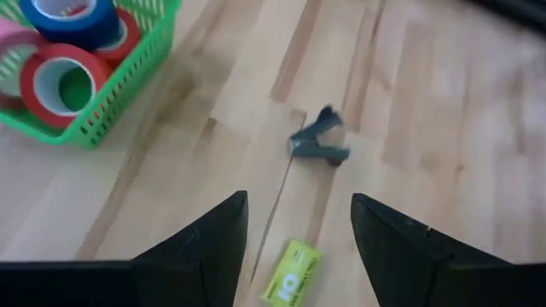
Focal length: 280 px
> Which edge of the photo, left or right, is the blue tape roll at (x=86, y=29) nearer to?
left
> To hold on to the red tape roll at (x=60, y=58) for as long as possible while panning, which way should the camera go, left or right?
left
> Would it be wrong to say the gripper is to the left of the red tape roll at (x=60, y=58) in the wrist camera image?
yes
